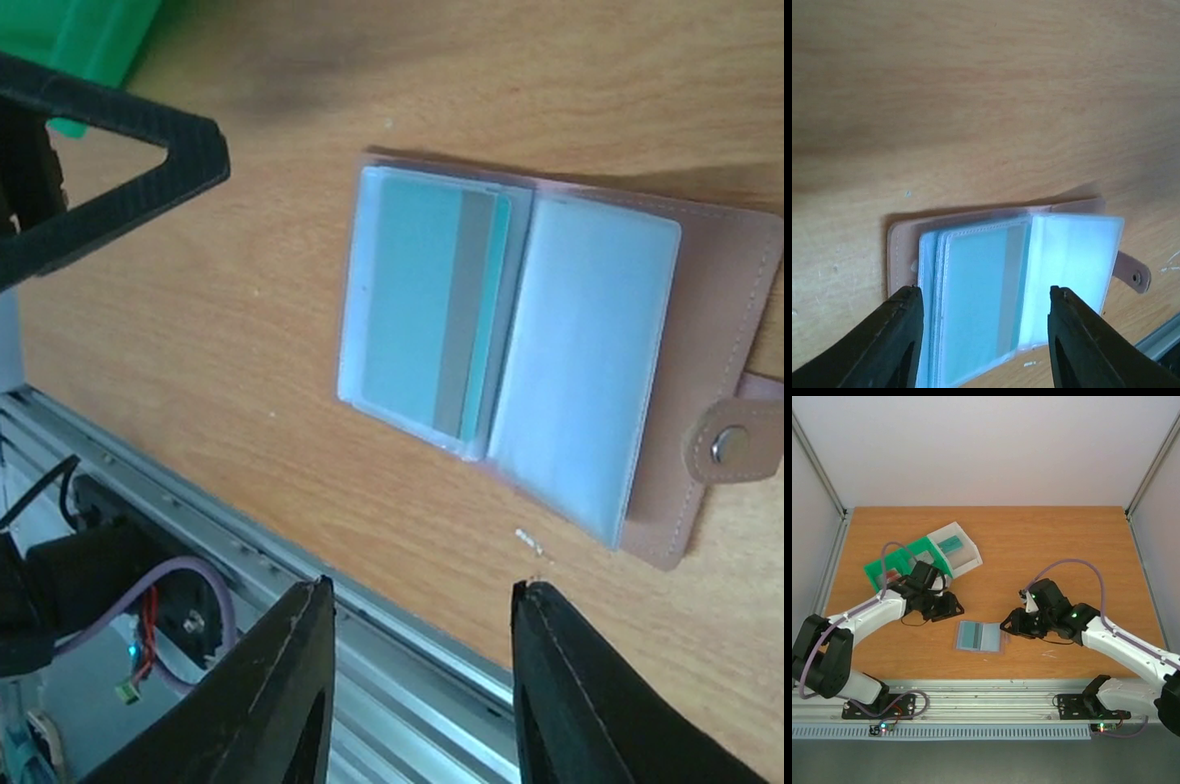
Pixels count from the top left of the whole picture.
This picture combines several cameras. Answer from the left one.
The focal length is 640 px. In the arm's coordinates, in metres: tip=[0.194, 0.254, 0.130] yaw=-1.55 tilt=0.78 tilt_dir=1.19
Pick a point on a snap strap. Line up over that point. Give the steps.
Snap strap: pixel (742, 441)
Where the gripper would land: (710, 452)
Offset right in the picture ~ 0.017 m
Offset up in the picture ~ 0.012 m
Picture right, in the arm's axes = (cos(yaw), sin(yaw)) = (cos(-1.55), sin(-1.55)) = (0.021, -1.000)
Picture up, in the arm's axes = (-sin(yaw), cos(yaw)) = (1.000, 0.021)
Move = offset right * picture right + offset up * picture up = 0.017 * (0.021, -1.000) + 0.012 * (1.000, 0.021) = (0.012, -0.017) m
New position = tip + move = (0.194, 0.254) + (0.012, -0.017) = (0.206, 0.237) m
Length of the move = sqrt(0.012**2 + (-0.017)**2) = 0.021 m
Lined up before the move (within 0.02 m)? 0.021 >= 0.02, so no
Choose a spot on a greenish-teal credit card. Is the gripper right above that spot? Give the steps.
Greenish-teal credit card: pixel (432, 311)
Where the gripper would land: (710, 452)
Offset right in the picture ~ -0.092 m
Offset up in the picture ~ 0.037 m
Picture right, in the arm's axes = (cos(yaw), sin(yaw)) = (cos(-1.55), sin(-1.55)) = (0.021, -1.000)
Picture up, in the arm's axes = (-sin(yaw), cos(yaw)) = (1.000, 0.021)
Move = offset right * picture right + offset up * picture up = -0.092 * (0.021, -1.000) + 0.037 * (1.000, 0.021) = (0.035, 0.093) m
New position = tip + move = (0.194, 0.254) + (0.035, 0.093) = (0.229, 0.347) m
Length of the move = sqrt(0.035**2 + 0.093**2) = 0.099 m
Lined up (within 0.02 m)? 0.099 >= 0.02, so no
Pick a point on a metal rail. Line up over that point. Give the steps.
Metal rail: pixel (392, 654)
Where the gripper would land: (710, 452)
Offset right in the picture ~ -0.136 m
Offset up in the picture ~ -0.125 m
Picture right, in the arm's axes = (cos(yaw), sin(yaw)) = (cos(-1.55), sin(-1.55)) = (0.021, -1.000)
Picture up, in the arm's axes = (-sin(yaw), cos(yaw)) = (1.000, 0.021)
Move = offset right * picture right + offset up * picture up = -0.136 * (0.021, -1.000) + (-0.125) * (1.000, 0.021) = (-0.128, 0.133) m
New position = tip + move = (0.194, 0.254) + (-0.128, 0.133) = (0.066, 0.387) m
Length of the move = sqrt((-0.128)**2 + 0.133**2) = 0.185 m
Lined up before the move (within 0.02 m)? 0.185 >= 0.02, so no
